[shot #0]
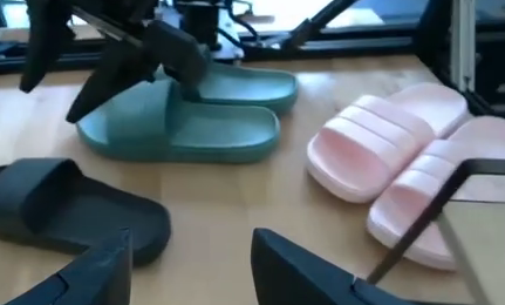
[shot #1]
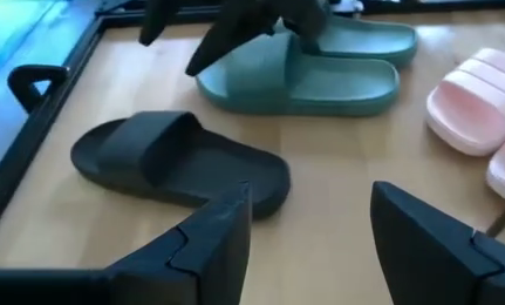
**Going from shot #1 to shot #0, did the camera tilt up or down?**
up

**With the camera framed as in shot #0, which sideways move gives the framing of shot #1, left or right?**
left

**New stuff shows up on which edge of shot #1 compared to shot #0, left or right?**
left

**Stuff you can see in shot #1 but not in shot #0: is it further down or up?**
down

